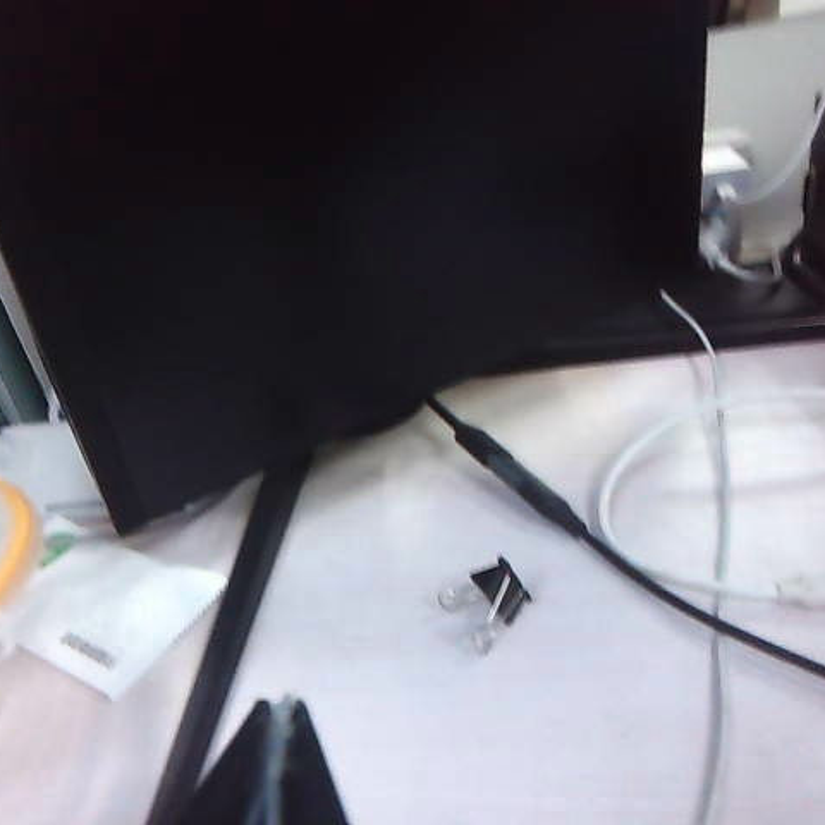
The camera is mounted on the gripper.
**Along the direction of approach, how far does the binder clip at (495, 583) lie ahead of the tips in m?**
Something like 0.175 m.

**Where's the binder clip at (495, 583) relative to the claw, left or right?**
For the binder clip at (495, 583), it's right.

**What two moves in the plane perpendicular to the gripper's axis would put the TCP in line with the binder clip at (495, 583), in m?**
It's 0.061 m right and 0.130 m down.

